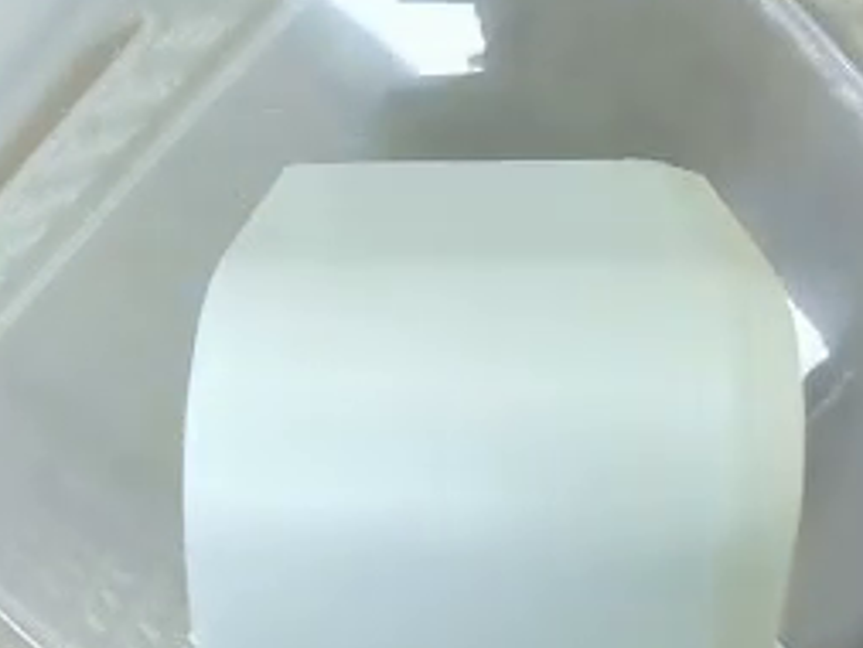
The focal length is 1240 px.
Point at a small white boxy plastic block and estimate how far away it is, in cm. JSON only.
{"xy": [496, 393], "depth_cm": 8.0}
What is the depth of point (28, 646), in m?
0.252
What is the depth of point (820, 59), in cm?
18.9
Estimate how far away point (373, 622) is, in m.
0.083
